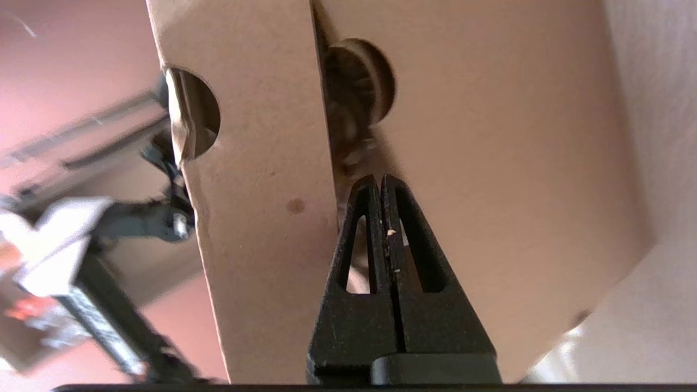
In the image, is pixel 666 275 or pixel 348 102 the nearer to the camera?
pixel 348 102

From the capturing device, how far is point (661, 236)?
0.661 ft

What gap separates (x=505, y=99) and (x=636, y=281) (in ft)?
0.536

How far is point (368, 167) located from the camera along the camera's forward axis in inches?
6.01

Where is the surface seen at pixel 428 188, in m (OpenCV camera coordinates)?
(0.036, -0.004, 0.163)

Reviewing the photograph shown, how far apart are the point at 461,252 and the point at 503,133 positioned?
0.203ft

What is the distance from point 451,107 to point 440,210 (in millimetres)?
48

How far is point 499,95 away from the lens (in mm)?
164

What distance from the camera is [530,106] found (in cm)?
17.0

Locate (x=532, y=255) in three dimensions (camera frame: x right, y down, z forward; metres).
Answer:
(0.098, 0.031, 0.188)

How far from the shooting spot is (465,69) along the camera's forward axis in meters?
0.155

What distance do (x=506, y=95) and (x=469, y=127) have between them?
25 mm

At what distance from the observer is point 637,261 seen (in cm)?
21.9

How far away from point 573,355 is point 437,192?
282 mm

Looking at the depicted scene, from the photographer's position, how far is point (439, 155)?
161 mm

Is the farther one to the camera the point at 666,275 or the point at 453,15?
the point at 666,275

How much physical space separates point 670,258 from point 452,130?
158 millimetres

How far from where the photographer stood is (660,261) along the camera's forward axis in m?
0.206

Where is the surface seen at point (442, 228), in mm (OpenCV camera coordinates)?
(45, 15, 169)

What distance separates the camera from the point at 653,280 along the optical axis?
214mm
